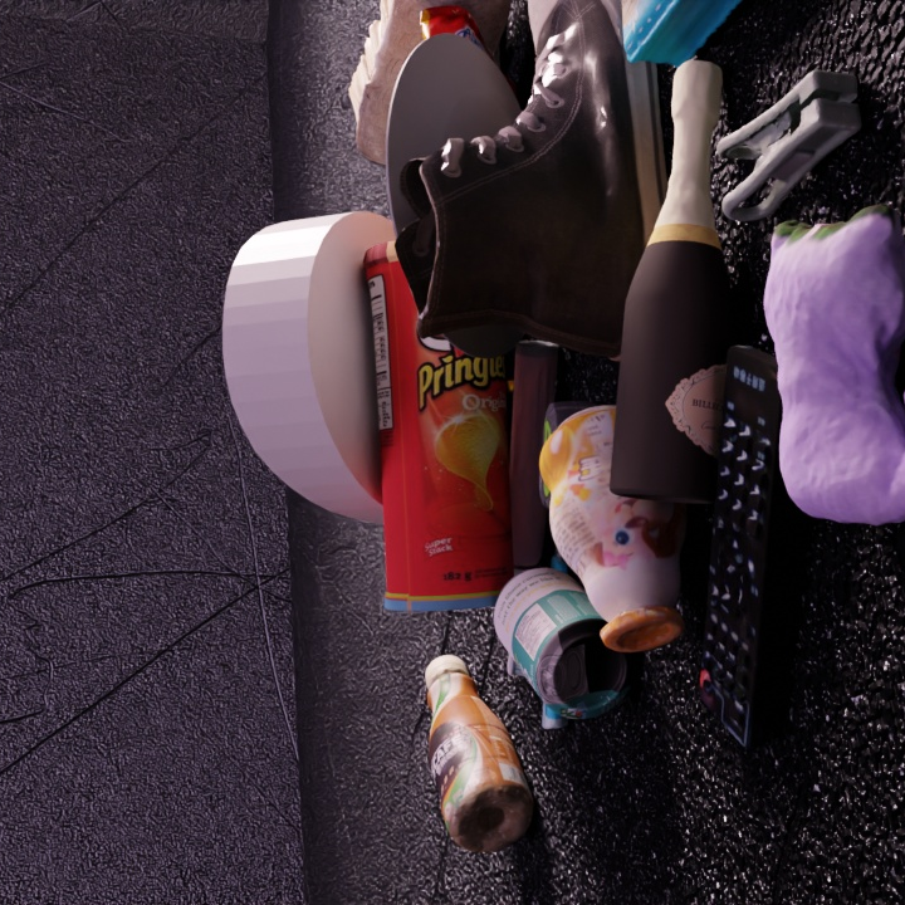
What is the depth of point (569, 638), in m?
0.593
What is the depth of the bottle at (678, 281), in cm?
48.1
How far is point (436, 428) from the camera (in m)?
0.652
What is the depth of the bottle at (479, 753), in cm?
81.8
